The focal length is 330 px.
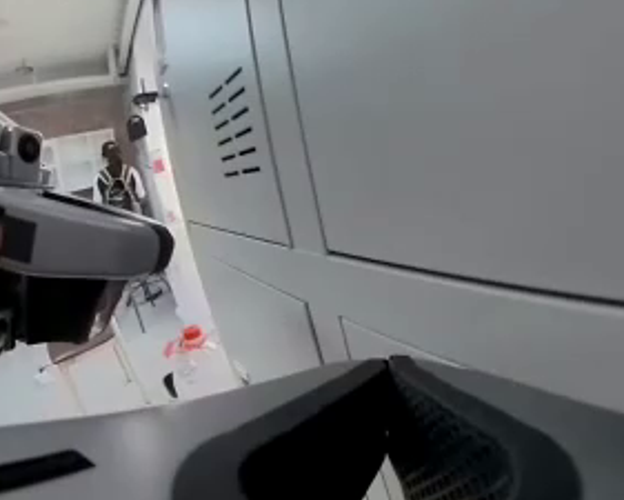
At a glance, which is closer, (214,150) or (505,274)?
(505,274)

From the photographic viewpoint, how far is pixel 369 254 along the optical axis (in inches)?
5.03

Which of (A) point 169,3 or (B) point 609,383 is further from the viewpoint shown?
(A) point 169,3

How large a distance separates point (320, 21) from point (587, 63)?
0.307 feet

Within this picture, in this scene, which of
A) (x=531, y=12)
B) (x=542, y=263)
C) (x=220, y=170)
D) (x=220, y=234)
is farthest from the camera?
(x=220, y=234)

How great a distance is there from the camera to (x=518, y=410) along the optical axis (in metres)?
0.070

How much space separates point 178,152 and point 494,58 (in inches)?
13.72

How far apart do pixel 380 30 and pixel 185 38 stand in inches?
9.05

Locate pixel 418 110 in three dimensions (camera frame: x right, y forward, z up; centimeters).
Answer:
(2.9, 8.5, 3.9)

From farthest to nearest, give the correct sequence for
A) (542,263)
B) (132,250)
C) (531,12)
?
1. (132,250)
2. (542,263)
3. (531,12)

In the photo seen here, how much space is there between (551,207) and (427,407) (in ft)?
0.206

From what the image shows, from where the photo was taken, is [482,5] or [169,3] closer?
[482,5]

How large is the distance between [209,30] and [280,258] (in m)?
0.158

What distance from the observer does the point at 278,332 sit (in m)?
0.251

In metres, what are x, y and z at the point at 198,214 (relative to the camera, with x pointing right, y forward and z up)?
(-0.117, 0.348, 0.034)

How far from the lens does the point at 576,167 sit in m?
0.055

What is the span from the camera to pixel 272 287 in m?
0.230

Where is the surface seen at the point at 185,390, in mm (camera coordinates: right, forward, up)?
(-459, 1199, -501)

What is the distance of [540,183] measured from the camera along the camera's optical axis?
63 millimetres

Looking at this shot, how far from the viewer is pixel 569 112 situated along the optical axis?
0.052 m

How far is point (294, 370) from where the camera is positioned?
253mm

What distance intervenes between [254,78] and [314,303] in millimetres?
122

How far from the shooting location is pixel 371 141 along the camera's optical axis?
0.106m
